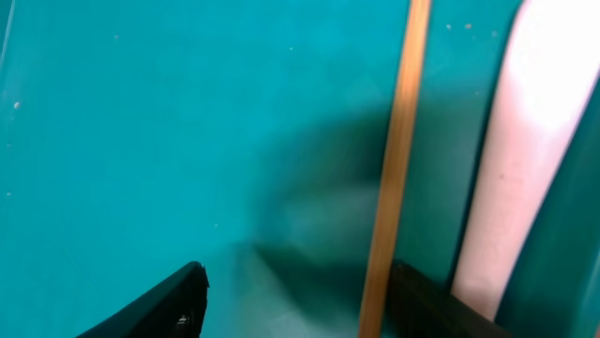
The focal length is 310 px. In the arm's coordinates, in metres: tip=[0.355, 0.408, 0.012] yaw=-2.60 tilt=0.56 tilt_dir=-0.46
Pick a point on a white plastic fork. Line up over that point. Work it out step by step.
White plastic fork: at (534, 141)
Where the gripper would land: (312, 264)
Offset right in the picture ~ 0.067 m
Offset up in the picture ~ 0.043 m
Picture right, in the arm's axes = (cos(yaw), sin(yaw)) = (cos(-2.60), sin(-2.60)) = (-0.857, -0.516)
Picture up, in the arm's axes = (-sin(yaw), cos(yaw)) = (0.516, -0.857)
Move = offset right * picture right + offset up * picture up = 0.067 * (-0.857, -0.516) + 0.043 * (0.516, -0.857) = (-0.035, -0.071) m
New position = tip + move = (0.355, 0.408) + (-0.035, -0.071) = (0.320, 0.337) m
Distance to move = sqrt((-0.035)**2 + (-0.071)**2) = 0.079 m
Lined up already (within 0.02 m)? 0.079 >= 0.02, so no
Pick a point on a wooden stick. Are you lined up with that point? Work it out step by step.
Wooden stick: at (398, 161)
Where the gripper would land: (312, 264)
Offset right in the picture ~ 0.030 m
Offset up in the picture ~ 0.038 m
Picture right, in the arm's axes = (cos(yaw), sin(yaw)) = (cos(-2.60), sin(-2.60)) = (-0.857, -0.516)
Picture up, in the arm's axes = (-sin(yaw), cos(yaw)) = (0.516, -0.857)
Move = offset right * picture right + offset up * picture up = 0.030 * (-0.857, -0.516) + 0.038 * (0.516, -0.857) = (-0.006, -0.048) m
New position = tip + move = (0.355, 0.408) + (-0.006, -0.048) = (0.349, 0.360) m
Distance to move = sqrt((-0.006)**2 + (-0.048)**2) = 0.048 m
Lined up (within 0.02 m)? 0.048 >= 0.02, so no
